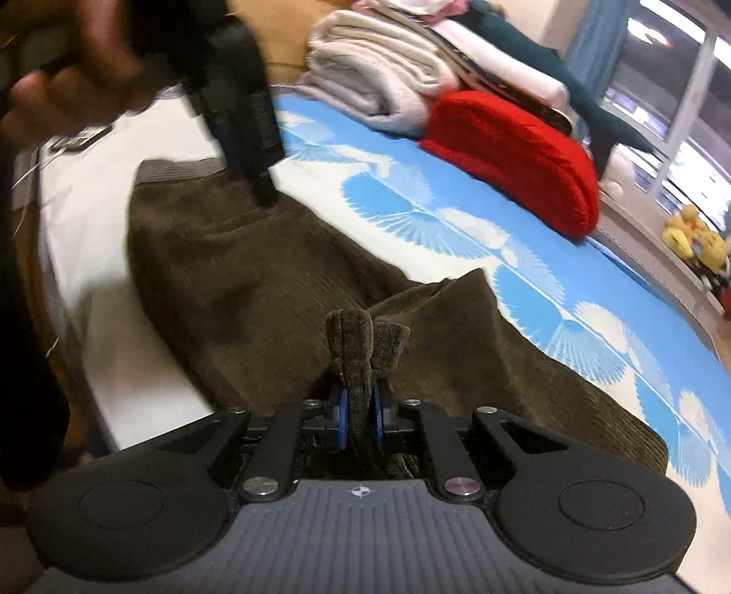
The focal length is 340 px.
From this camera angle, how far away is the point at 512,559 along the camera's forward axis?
37mm

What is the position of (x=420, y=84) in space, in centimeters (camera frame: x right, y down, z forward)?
(17.8, -68.9, 88.7)

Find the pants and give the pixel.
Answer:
[360,347]

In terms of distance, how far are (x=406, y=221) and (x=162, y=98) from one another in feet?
2.67

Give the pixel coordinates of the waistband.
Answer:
(178, 168)

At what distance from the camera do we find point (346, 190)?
0.59 meters

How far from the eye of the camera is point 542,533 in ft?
0.14

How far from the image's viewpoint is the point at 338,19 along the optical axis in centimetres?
93.7

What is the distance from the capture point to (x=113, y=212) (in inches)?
13.99

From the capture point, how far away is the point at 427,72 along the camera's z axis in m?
0.88

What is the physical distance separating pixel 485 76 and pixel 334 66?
0.53m

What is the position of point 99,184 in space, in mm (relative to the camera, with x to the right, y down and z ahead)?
(-413, -193, 392)

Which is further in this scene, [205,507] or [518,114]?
[518,114]

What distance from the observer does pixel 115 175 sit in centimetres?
42.1

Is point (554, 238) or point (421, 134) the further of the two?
point (421, 134)

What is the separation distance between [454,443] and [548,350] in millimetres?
439

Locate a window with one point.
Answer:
(675, 105)

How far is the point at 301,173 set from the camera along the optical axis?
1.945 feet

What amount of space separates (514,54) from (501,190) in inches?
20.26

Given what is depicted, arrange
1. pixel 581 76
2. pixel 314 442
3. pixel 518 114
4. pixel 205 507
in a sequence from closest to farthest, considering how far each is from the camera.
1. pixel 205 507
2. pixel 314 442
3. pixel 518 114
4. pixel 581 76
